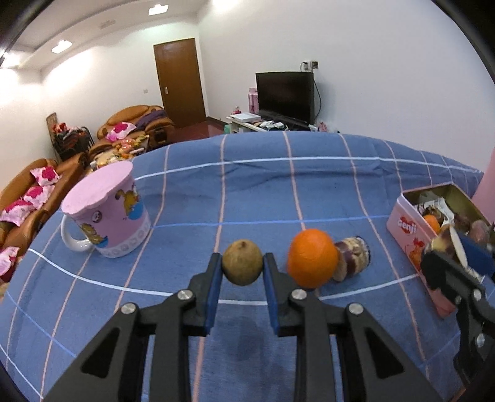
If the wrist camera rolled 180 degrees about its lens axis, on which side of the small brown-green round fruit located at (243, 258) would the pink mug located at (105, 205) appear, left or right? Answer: Right.
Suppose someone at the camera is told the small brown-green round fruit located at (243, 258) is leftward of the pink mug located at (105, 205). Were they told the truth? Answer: No.
